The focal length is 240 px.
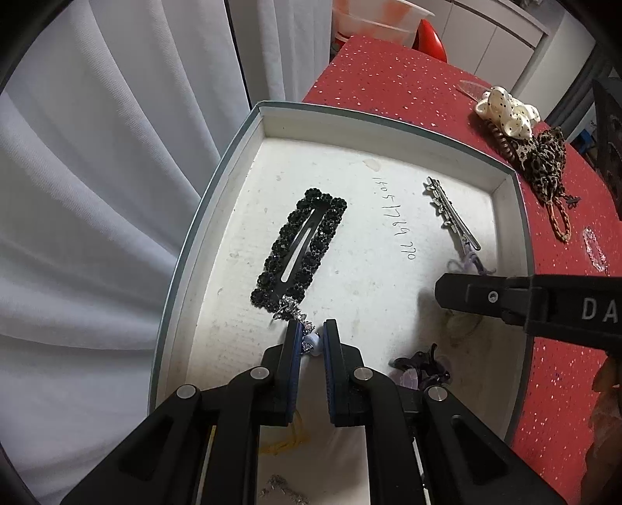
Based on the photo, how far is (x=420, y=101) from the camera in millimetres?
201

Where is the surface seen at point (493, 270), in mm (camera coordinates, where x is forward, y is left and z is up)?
(144, -135, -4)

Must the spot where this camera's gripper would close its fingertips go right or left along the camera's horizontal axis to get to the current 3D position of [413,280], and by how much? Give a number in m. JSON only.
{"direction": "right", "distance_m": 0.062}

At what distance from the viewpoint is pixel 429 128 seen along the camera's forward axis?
0.615 ft

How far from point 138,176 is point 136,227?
0.232 ft

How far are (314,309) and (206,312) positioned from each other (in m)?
0.07

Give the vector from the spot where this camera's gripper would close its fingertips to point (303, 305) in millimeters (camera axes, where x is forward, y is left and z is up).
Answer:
(6, 5, 12)

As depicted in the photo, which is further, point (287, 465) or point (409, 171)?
point (409, 171)

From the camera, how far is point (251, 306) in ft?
0.45

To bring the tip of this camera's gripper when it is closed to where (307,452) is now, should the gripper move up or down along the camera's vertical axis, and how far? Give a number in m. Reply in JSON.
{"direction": "down", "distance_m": 0.075}

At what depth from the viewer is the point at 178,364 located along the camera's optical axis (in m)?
0.12

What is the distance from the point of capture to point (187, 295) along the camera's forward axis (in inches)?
4.75

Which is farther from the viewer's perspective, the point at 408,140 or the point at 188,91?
the point at 188,91

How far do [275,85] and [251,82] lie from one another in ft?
0.19

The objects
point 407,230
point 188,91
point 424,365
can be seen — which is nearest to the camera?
point 424,365

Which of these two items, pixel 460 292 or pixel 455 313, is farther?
pixel 455 313

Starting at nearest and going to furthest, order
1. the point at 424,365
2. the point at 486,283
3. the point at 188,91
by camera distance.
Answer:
the point at 486,283 < the point at 424,365 < the point at 188,91

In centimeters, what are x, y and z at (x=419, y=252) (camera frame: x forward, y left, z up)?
(14.6, -6.9, 0.8)

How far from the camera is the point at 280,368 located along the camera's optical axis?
0.09m

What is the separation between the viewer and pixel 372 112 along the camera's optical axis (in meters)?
0.19

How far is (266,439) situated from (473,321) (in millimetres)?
150

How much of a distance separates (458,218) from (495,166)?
6.3 cm

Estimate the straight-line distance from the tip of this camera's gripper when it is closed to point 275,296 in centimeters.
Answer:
2.8

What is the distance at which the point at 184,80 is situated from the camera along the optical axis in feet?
0.63

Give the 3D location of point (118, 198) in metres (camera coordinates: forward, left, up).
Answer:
(0.200, 0.223, 0.076)

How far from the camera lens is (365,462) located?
108 millimetres

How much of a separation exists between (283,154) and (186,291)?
0.396 ft
